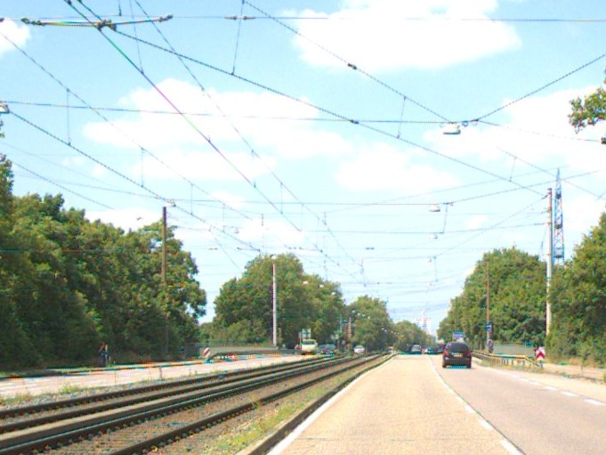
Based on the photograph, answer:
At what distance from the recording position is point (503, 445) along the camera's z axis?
20.7 metres

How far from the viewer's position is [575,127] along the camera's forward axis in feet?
194

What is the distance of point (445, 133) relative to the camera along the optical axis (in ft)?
153

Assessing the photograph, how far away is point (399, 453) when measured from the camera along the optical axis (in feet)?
63.8

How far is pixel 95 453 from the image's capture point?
20.4 meters

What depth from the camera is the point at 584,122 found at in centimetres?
5871

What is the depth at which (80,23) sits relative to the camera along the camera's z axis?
21.2 m

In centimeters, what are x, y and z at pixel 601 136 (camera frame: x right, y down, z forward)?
(1223, -356, 5844)

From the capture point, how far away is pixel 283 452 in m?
19.7

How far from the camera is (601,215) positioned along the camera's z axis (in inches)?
3086
